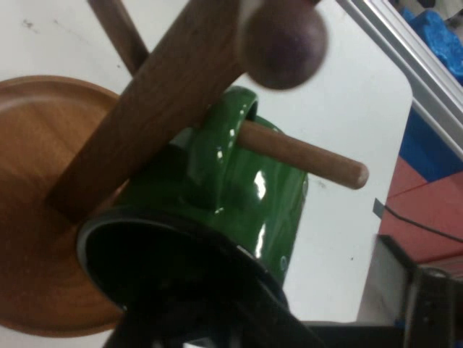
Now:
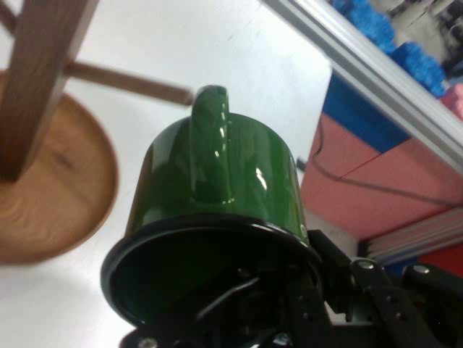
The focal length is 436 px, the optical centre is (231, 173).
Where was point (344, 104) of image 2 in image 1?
hidden
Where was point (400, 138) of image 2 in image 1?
[451, 169]
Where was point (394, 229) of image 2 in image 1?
[425, 259]
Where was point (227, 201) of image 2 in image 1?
moved
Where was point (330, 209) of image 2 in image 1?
hidden
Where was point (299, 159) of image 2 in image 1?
[375, 200]
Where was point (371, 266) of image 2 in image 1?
on the gripper
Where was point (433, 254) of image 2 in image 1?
out of view
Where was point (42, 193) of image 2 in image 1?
hidden
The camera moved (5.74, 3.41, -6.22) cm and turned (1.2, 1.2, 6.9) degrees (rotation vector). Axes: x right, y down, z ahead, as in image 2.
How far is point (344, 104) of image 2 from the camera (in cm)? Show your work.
Same point in image 1: hidden, so can't triangulate
Depth ~ 90.5 cm
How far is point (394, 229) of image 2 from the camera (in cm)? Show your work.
Same point in image 1: (425, 259)
Lens distortion: small
With the camera's turn undone = (425, 259) rotated by (-1.2, -1.2, -6.9) degrees = (424, 244)
Shift in x = 424 - 394 = 30 px
Pixels from centre = 424 - 231 = 193 px
Depth = (focal length * move right - pixels from centre * move ahead) / shift = (436 * 5.74 - 193 * (-6.22)) / 30 = (2502.64 - (-1200.46)) / 30 = 3703.1 / 30 = 123.4 cm
